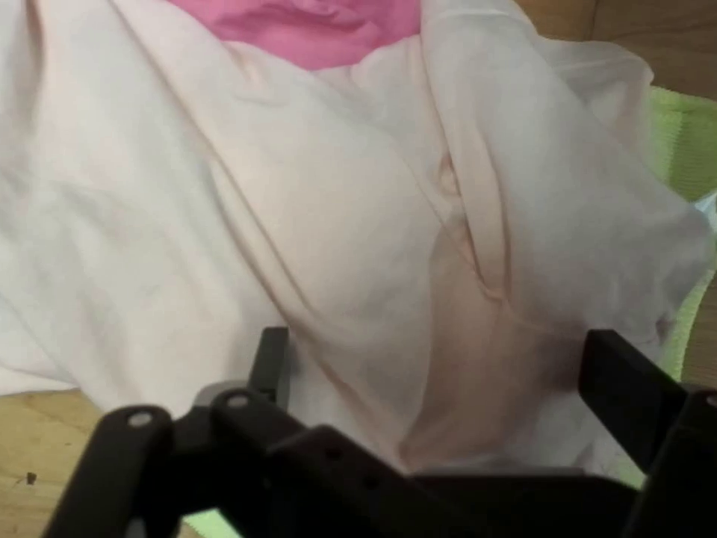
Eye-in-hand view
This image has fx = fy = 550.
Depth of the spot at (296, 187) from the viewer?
roughly 17.7 cm
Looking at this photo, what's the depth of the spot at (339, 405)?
roughly 17.7 cm
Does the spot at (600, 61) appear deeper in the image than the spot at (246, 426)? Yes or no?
yes
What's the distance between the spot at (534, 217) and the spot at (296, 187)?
roughly 7.6 cm
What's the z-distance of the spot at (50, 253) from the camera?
roughly 16.6 cm
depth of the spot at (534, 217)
roughly 17.4 cm
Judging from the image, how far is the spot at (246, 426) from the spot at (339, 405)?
roughly 7.4 cm
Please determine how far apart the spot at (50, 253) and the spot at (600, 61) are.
roughly 21.0 cm
